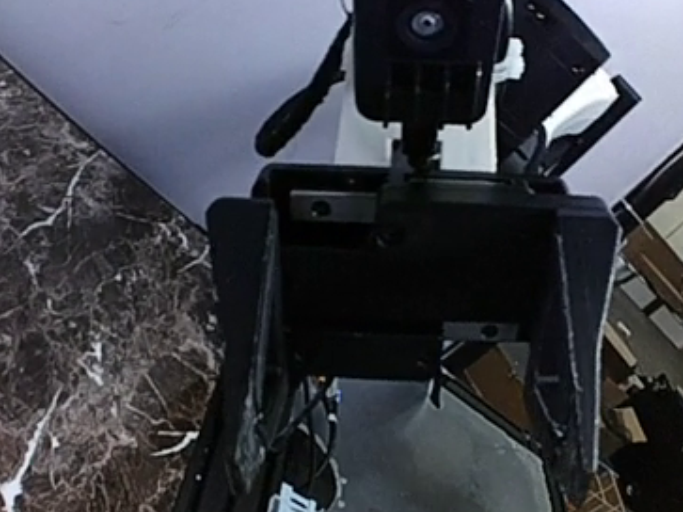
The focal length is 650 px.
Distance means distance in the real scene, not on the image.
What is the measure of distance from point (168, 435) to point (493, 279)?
385mm

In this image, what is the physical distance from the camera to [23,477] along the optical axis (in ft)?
1.26

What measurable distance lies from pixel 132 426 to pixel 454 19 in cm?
43.4

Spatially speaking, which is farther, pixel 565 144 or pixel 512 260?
pixel 565 144

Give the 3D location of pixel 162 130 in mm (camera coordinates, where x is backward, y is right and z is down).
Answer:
(-757, -219, -149)

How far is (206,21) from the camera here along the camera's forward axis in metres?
0.69

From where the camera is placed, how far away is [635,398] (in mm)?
3412

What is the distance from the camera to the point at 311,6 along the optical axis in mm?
674

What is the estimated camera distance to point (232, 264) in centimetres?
17.0

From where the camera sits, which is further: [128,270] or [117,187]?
[117,187]

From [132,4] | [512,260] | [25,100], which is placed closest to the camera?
[512,260]

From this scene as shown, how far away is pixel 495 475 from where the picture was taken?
82.4 centimetres

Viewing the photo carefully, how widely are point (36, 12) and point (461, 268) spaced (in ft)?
2.36

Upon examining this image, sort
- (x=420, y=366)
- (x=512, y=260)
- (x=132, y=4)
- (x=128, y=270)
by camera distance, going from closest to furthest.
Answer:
(x=512, y=260) → (x=420, y=366) → (x=128, y=270) → (x=132, y=4)

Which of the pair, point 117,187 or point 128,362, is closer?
point 128,362

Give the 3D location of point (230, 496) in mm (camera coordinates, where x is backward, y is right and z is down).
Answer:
(-504, -93, 197)

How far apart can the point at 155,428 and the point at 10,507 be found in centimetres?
15.5

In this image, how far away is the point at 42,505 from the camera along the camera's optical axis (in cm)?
38.0

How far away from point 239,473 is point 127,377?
1.345 ft

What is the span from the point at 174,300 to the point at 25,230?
163 millimetres

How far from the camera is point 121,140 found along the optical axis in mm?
767

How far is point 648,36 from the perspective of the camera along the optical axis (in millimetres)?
646

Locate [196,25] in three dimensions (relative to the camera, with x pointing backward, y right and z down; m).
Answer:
(-0.695, -0.169, -0.260)
